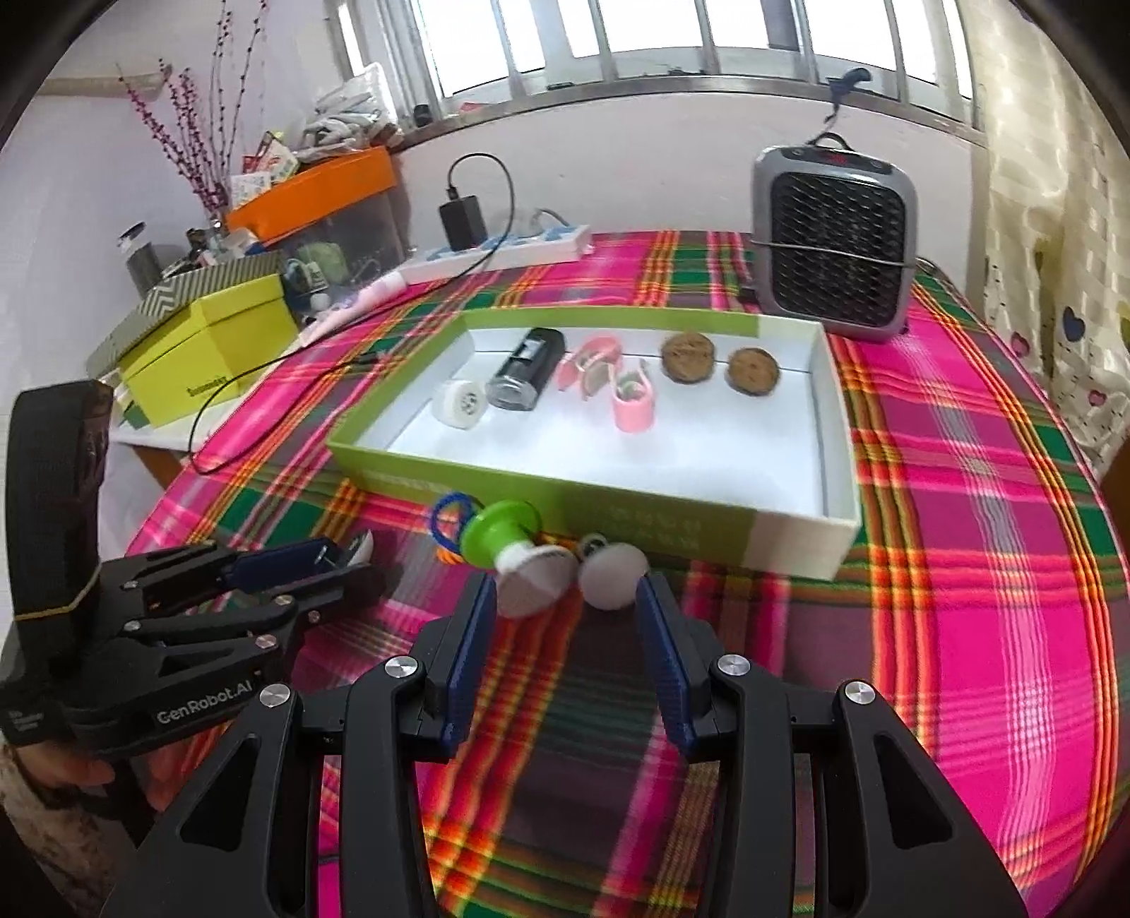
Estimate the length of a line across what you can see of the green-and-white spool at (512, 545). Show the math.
True span ≈ 4.3 cm
Edge pixels: (488, 506), (549, 606)
Apparent span = sqrt((549 - 488)^2 + (606 - 506)^2) = 117 px
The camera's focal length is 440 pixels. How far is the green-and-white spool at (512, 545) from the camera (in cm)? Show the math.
Depth = focal length * true span / apparent span = 440 * 4.3 / 117 = 16.2 cm
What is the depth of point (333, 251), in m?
0.504
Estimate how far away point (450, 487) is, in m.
0.182
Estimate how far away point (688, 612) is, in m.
0.145
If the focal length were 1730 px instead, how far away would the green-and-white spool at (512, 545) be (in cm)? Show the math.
Depth = focal length * true span / apparent span = 1730 * 4.3 / 117 = 63.6 cm
